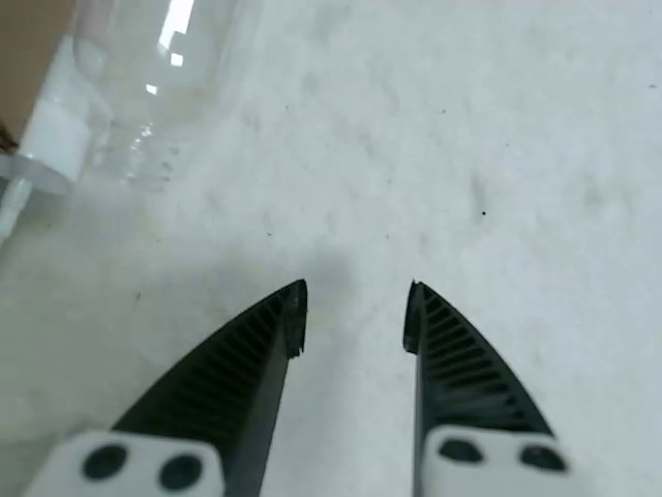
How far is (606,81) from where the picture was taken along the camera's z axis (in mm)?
169

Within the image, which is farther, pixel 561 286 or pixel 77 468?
pixel 561 286

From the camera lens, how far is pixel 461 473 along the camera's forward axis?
0.07 meters

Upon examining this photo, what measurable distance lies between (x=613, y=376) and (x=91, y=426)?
164 mm

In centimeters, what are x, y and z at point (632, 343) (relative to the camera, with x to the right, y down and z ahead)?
(9.9, 3.2, 16.0)

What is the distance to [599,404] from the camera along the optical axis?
155 millimetres

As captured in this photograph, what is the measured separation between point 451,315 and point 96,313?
10.0 cm

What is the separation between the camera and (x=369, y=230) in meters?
0.15

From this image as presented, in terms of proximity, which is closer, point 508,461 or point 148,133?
point 508,461

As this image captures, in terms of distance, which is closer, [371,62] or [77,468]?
[77,468]

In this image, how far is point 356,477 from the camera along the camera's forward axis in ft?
0.46

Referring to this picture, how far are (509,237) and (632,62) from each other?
8.4 cm

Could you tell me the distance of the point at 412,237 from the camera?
0.15 metres

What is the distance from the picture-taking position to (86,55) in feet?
0.45

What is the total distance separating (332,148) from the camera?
0.15 metres

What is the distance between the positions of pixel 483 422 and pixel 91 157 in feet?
0.42

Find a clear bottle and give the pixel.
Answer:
(144,72)

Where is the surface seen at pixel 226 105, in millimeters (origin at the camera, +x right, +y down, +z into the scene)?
(-37, -45, 148)
